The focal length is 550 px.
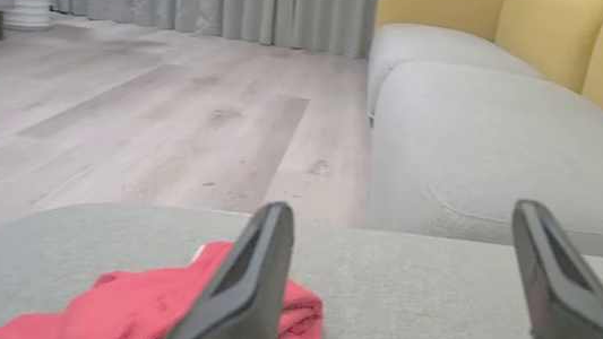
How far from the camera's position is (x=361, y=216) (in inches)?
53.69

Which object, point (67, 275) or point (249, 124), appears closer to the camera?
point (67, 275)

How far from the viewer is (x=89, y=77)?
7.790 feet

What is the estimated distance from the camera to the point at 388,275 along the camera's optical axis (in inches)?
15.44

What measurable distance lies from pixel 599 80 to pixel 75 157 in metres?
1.445

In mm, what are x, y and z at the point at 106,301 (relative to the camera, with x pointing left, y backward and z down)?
(83, -256, 57)

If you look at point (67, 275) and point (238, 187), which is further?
point (238, 187)

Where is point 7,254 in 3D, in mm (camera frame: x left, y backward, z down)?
(199, -416, 59)

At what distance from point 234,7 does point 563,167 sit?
3.239 m

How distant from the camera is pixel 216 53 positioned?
3.144 meters

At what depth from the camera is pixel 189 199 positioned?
137.3 cm

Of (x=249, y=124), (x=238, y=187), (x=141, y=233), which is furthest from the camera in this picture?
(x=249, y=124)

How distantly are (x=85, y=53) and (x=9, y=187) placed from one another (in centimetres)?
156.5

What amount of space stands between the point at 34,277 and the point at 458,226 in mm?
426

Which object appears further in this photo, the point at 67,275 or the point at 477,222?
the point at 477,222

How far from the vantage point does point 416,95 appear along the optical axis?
1.151 meters

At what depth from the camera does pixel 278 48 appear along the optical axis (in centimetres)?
365.1

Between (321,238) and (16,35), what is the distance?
2.950 meters

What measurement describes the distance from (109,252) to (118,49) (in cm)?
275.7

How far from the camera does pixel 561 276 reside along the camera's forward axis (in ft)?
0.263

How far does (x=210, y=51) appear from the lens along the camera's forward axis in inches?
125.67

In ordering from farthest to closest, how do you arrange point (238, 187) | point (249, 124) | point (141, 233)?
point (249, 124), point (238, 187), point (141, 233)

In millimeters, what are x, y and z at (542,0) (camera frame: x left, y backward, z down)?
(-932, -2033, -663)
